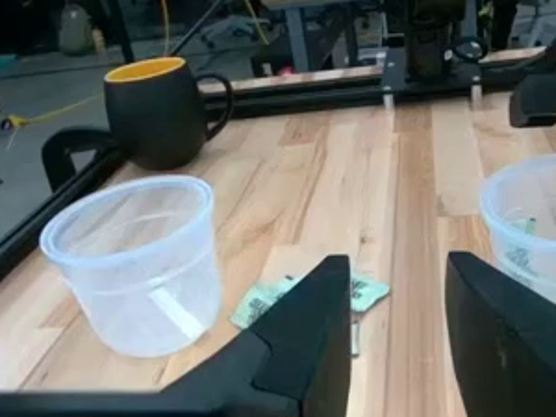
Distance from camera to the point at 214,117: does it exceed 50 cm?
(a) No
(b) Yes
(b)
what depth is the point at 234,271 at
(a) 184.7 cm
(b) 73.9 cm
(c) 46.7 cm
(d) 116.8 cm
(c)
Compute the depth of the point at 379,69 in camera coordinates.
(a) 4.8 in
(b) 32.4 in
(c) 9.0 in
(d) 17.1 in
(b)
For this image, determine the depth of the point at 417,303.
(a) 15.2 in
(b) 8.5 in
(a)
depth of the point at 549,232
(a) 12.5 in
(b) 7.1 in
(a)
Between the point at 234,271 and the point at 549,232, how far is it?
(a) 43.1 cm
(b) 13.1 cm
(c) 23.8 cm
(c)
